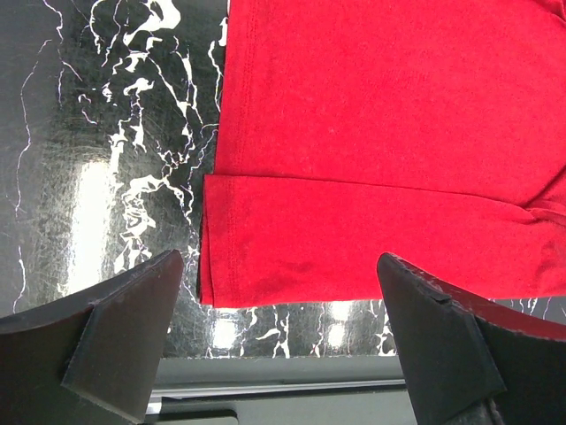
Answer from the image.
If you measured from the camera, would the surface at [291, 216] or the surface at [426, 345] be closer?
The surface at [426, 345].
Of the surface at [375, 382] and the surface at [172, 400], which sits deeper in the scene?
The surface at [375, 382].
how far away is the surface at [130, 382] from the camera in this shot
9.9 centimeters.
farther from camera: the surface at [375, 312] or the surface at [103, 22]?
The surface at [375, 312].
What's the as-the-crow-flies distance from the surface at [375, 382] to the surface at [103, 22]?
43.0 centimeters.
